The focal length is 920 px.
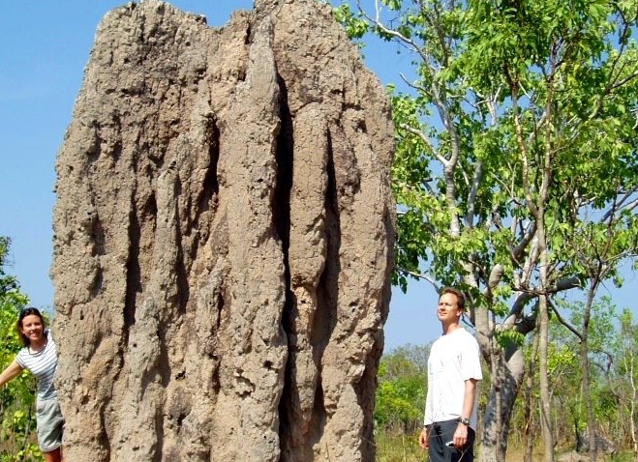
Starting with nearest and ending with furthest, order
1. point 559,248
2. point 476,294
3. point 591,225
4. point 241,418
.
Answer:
1. point 241,418
2. point 591,225
3. point 559,248
4. point 476,294

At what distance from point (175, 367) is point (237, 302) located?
2.51 ft

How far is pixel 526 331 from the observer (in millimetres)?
11902

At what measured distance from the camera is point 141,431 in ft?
20.8

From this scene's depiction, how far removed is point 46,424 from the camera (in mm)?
6661

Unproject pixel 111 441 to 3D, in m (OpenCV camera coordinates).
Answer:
(-1.46, 1.49, 6.51)

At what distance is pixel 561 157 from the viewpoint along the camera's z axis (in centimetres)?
801

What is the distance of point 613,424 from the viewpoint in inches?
940

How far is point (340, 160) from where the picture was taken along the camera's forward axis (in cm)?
651

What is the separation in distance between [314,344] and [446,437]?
111 cm

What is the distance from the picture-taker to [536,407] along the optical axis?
1777 centimetres

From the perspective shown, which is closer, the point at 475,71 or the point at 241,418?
the point at 241,418

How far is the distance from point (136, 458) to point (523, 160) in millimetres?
4260

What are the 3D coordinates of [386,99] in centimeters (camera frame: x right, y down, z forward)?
(51, -99, 690)

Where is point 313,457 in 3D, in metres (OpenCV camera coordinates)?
(-0.04, 1.56, 6.30)

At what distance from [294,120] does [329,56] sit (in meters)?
0.54

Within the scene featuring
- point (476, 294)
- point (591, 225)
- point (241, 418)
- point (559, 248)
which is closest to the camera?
point (241, 418)

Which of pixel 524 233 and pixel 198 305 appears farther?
pixel 524 233

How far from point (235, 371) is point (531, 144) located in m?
3.93

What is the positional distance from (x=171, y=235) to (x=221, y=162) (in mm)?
626

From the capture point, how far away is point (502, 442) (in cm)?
1145

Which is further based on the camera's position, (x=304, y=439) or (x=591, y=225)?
(x=591, y=225)

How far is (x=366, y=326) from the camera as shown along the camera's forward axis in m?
6.30
